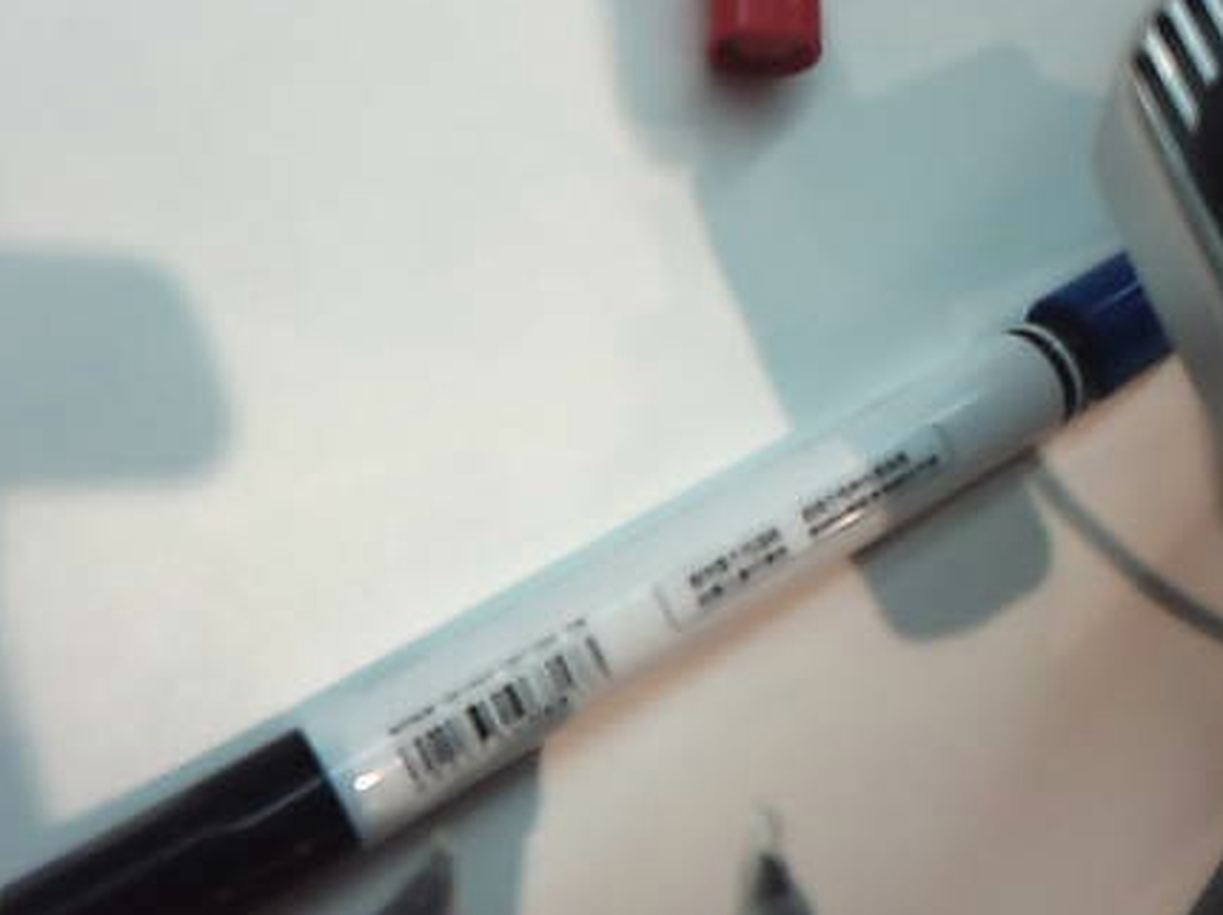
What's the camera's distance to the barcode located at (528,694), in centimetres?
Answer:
14.0
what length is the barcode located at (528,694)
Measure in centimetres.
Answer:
2.4
